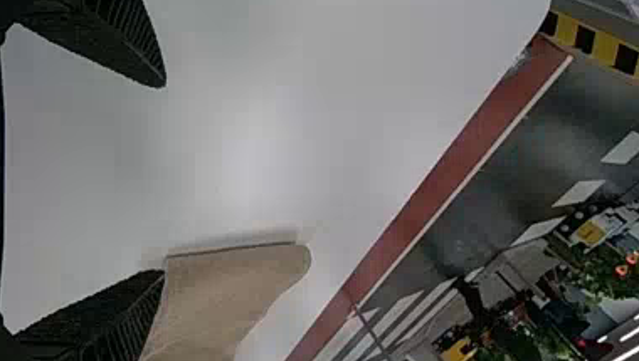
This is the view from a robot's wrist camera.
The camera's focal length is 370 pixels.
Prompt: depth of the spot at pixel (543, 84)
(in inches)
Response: Looks like 99.5in.

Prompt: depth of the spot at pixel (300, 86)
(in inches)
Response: Looks like 11.8in.

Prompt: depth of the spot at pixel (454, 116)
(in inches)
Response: Looks like 18.4in.

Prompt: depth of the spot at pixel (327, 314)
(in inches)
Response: Looks like 135.7in.

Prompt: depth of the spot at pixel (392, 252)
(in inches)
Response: Looks like 126.9in.

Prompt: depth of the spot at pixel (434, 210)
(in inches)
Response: Looks like 120.4in.

